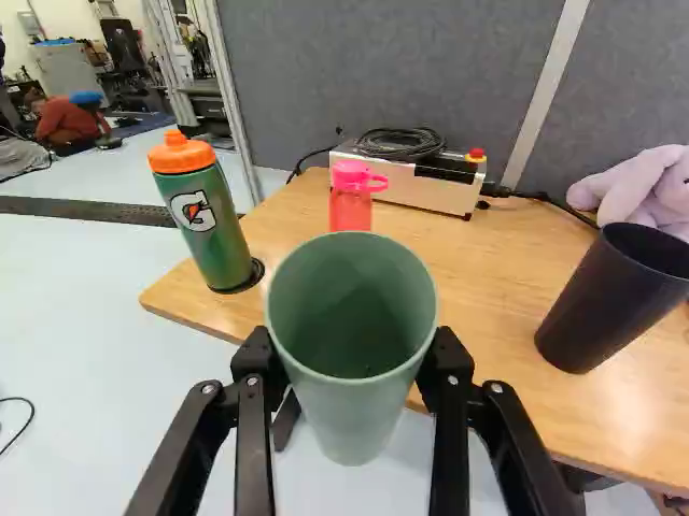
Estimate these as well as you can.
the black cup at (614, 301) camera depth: 0.225 meters
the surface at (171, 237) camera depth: 1.564 meters
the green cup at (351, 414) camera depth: 0.112 meters
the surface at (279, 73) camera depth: 0.670 meters
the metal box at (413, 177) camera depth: 0.536 meters
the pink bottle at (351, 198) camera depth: 0.341 meters
